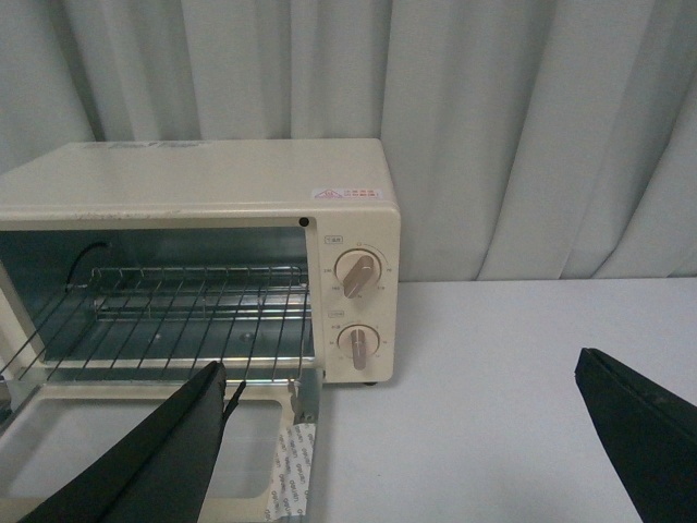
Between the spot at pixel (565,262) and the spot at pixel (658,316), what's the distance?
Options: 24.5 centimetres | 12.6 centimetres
12.6 centimetres
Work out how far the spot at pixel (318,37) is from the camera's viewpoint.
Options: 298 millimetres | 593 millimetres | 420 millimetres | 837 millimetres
420 millimetres
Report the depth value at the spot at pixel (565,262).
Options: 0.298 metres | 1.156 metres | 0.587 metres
0.587 metres
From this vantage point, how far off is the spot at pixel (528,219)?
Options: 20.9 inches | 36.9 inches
20.9 inches
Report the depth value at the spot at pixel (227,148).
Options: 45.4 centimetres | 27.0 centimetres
45.4 centimetres
